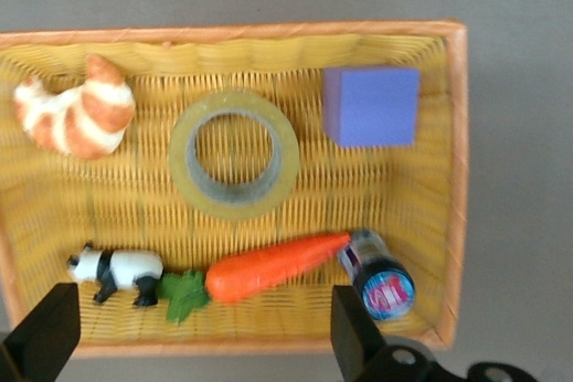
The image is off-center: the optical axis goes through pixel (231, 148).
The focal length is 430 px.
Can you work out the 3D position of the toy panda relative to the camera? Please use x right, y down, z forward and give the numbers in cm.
(-10.5, 11.4, 40.1)
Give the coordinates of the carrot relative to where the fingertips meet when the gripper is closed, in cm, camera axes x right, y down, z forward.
(1.5, 5.7, 23.4)
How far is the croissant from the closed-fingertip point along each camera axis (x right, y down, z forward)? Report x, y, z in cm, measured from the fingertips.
(-11.5, -8.4, 18.7)
